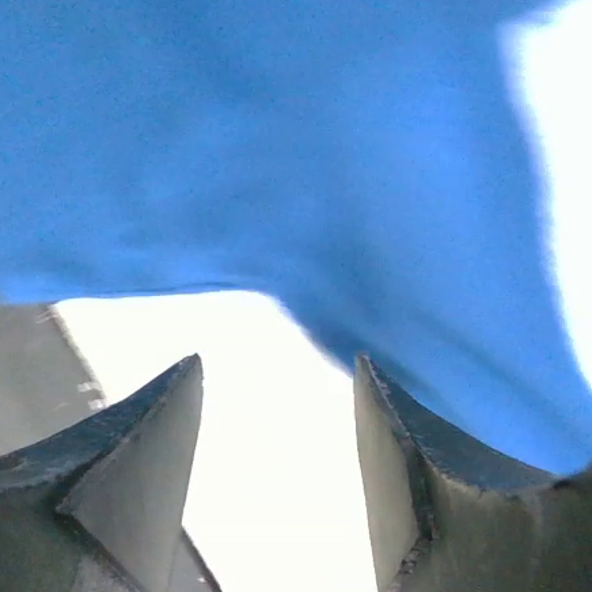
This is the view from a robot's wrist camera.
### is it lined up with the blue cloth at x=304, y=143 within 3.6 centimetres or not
yep

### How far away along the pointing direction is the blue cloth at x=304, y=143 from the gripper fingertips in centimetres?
8.3 centimetres

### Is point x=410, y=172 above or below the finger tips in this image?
above

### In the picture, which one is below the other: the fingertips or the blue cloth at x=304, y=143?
the fingertips

